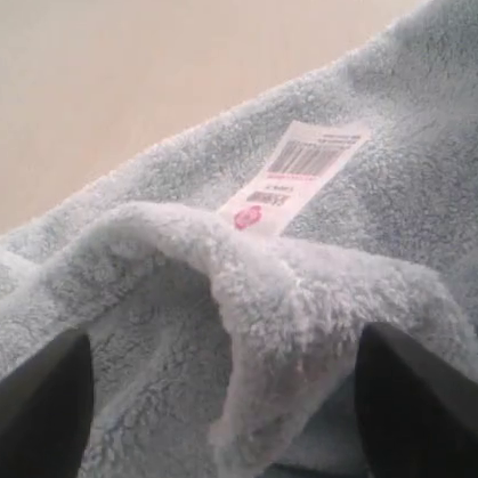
Relative to my fingers, the towel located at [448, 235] is on my right.
To center on the small sewn-in label, the arm must translate right.
In camera coordinates, the towel has a depth of 19.2 cm.
In the wrist view, the vertical jog that puts the tool tip in line with the towel is 0.6 cm up.
